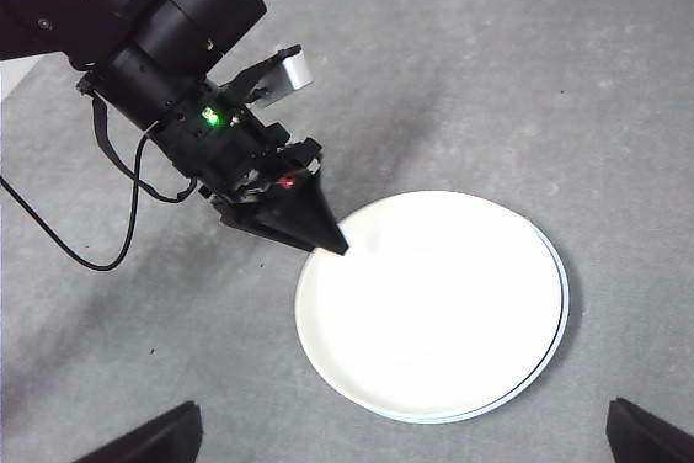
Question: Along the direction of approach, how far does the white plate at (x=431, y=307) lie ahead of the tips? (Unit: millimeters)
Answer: 312 mm

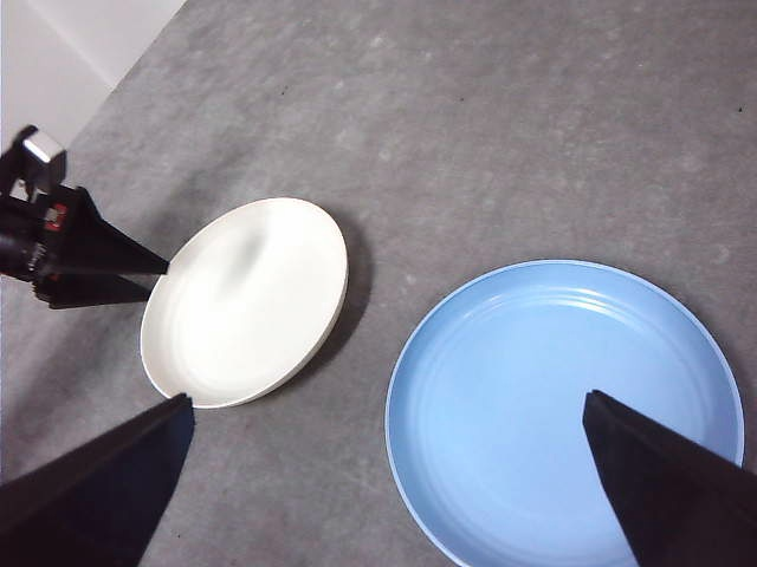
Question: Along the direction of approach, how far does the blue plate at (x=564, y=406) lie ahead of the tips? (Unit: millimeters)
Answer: 175 mm

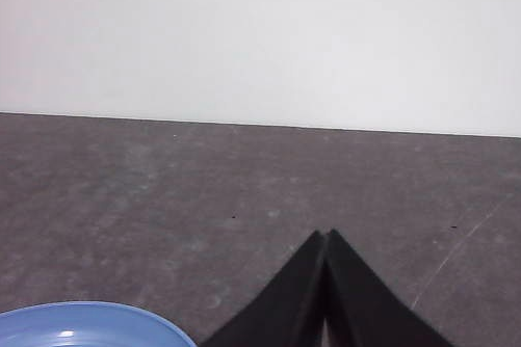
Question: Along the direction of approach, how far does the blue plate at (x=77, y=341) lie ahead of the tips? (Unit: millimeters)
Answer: 131 mm

